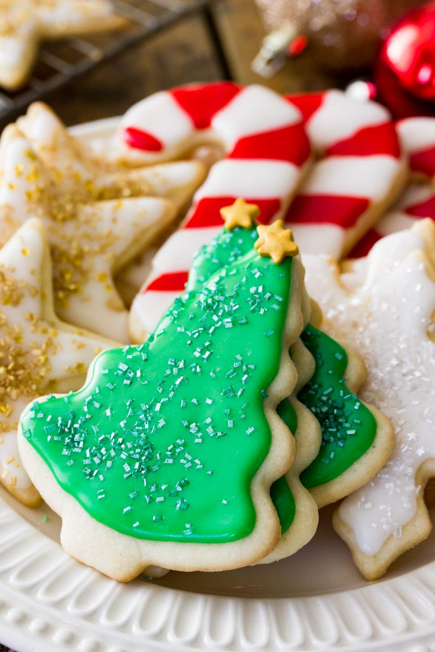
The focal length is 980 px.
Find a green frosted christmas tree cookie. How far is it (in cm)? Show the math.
Location: (178, 430)
Edge pixels: (87, 563), (298, 258)
Size in pixels = √((298 − 87)² + (563 − 258)²) = 371 px
Real size ≈ 8.7 cm
Depth = focal length × real size ÷ size in pixels = 980 × 8.7 ÷ 371 = 23.0 cm
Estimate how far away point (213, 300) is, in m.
0.238
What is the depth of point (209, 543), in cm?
22.2
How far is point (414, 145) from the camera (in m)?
0.323
